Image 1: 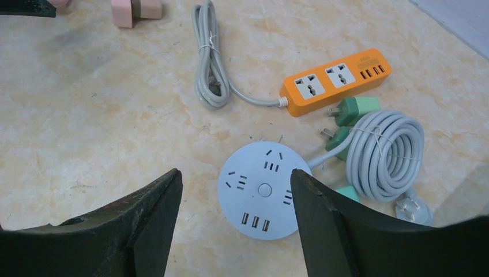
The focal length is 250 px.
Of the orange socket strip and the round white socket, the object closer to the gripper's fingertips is the round white socket.
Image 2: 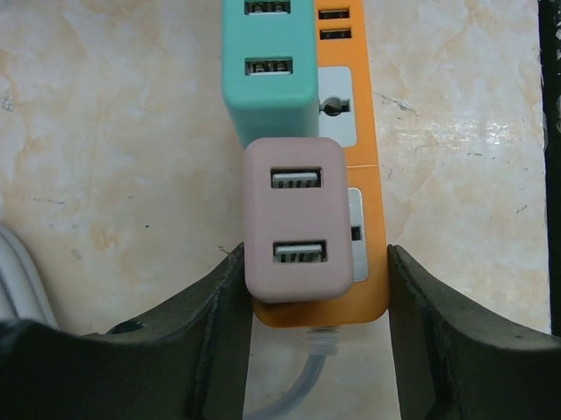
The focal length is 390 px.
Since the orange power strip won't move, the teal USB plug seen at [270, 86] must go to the right in the image to meet it.
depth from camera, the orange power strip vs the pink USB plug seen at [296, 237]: farther
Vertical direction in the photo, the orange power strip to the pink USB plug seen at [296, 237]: up.
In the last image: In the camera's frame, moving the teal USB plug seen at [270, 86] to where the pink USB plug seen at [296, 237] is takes 7 mm to the right, 37 mm down and 8 mm back.
